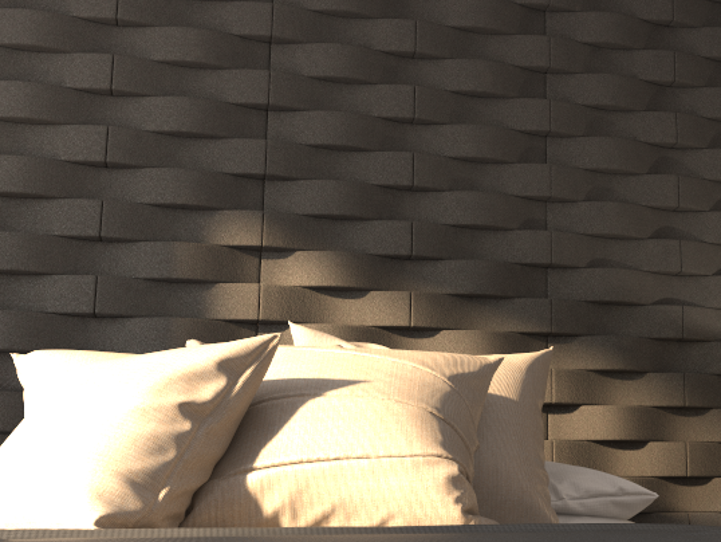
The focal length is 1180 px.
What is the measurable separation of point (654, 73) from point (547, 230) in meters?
0.61

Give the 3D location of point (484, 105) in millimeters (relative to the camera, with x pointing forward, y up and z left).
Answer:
(3441, 484, -361)

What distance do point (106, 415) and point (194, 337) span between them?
1119mm

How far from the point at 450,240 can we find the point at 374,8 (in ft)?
2.32

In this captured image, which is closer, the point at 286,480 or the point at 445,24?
the point at 286,480

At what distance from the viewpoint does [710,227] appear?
3.43 m

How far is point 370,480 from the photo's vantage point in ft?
6.81

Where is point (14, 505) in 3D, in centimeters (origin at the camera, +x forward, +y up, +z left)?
(203, -38, 55)

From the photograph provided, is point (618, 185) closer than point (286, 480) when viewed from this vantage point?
No

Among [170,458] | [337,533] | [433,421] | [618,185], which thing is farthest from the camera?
[618,185]

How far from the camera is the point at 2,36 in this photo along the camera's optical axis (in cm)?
328

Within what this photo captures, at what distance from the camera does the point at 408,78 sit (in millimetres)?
3433

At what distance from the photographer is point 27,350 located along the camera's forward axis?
123 inches

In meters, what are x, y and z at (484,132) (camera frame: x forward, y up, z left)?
(3.38, 0.40, -0.35)

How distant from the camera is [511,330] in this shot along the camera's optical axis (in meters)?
3.29

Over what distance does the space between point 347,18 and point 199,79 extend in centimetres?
46

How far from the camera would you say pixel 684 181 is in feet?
11.3

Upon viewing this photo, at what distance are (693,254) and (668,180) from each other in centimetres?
23

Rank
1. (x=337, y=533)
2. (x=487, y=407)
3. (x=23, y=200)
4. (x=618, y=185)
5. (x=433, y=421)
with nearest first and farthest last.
(x=337, y=533), (x=433, y=421), (x=487, y=407), (x=23, y=200), (x=618, y=185)

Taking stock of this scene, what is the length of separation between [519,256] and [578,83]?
575 millimetres

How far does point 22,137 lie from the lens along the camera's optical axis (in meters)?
3.26

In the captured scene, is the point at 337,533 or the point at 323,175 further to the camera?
the point at 323,175

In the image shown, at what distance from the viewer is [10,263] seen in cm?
314
